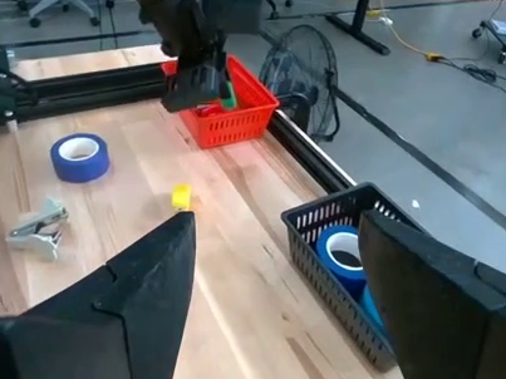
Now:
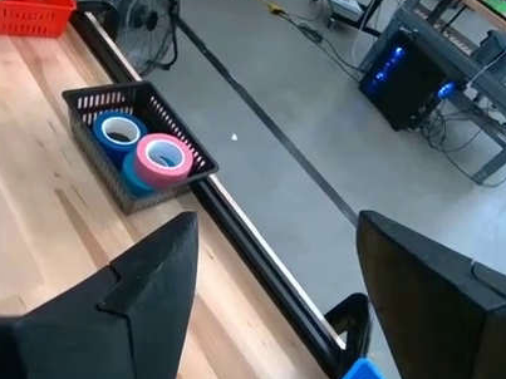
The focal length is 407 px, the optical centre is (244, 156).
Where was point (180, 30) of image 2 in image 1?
[338, 99]
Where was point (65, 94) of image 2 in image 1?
[285, 215]
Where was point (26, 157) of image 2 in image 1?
[249, 295]
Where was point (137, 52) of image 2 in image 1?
hidden
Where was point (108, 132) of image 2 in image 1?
[333, 253]
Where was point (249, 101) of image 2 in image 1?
[424, 160]
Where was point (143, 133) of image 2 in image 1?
hidden
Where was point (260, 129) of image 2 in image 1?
[444, 191]
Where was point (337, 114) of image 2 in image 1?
out of view
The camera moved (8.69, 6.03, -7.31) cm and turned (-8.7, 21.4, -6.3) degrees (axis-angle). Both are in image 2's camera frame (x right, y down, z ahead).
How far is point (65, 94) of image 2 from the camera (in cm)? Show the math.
In image 1: (285, 215)
Lens distortion: small
With the camera's turn undone = (285, 215) rotated by (8.7, -21.4, 6.3) degrees = (127, 149)
Parallax in x = 127 - 65 = 62 px
Pixels from centre = 127 - 244 = -117 px
Depth = (focal length * move right - pixels from centre * move ahead) / parallax = (407 * 8.69 - (-117) * (-7.31)) / 62 = (3536.83 - 855.27) / 62 = 2681.56 / 62 = 43.3 cm
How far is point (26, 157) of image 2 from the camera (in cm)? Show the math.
In image 1: (249, 295)
Lens distortion: small
With the camera's turn undone = (249, 295) rotated by (8.7, -21.4, 6.3) degrees = (80, 227)
Parallax in y = 227 - 157 = 70 px
Pixels from centre = 227 - 156 = 71 px
Depth = (focal length * move down - pixels from centre * move ahead) / parallax = (407 * 6.03 - 71 * (-7.31)) / 70 = (2454.21 - (-519.01)) / 70 = 2973.22 / 70 = 42.5 cm
